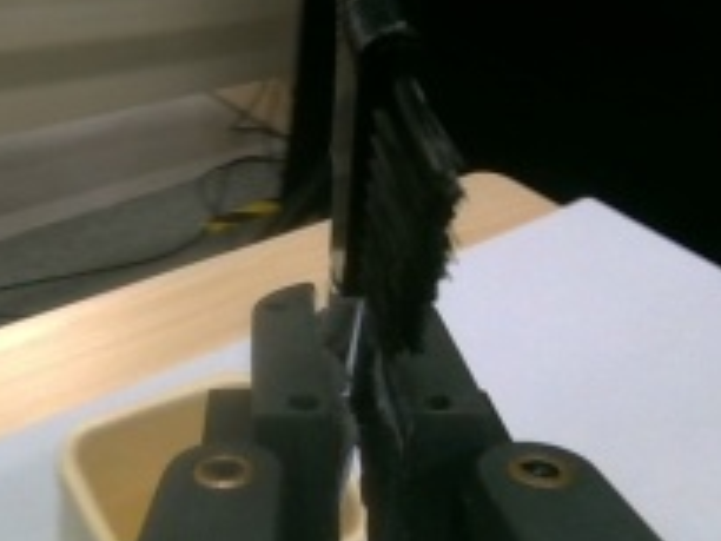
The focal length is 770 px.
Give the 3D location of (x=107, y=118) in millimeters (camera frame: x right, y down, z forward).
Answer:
(-609, -366, 1797)

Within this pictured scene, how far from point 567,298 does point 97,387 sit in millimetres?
328

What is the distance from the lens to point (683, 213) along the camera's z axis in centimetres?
119.1

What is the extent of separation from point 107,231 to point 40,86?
370mm

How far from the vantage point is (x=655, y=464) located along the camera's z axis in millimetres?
438

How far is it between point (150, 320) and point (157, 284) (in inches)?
1.49

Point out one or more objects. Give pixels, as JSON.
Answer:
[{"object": "small brush", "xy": [390, 196]}]

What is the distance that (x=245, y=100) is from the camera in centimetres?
203.7

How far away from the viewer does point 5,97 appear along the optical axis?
4.659 ft

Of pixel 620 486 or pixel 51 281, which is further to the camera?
pixel 51 281

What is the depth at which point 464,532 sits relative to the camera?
78mm

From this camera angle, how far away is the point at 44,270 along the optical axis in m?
1.547

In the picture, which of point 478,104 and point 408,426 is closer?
point 408,426

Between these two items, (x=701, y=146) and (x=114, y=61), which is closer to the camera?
(x=701, y=146)

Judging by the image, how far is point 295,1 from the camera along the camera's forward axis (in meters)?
1.870

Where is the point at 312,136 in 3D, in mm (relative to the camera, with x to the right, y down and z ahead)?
(-100, -267, 1540)

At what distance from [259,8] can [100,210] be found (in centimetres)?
60.6

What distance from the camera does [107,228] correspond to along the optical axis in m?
1.726
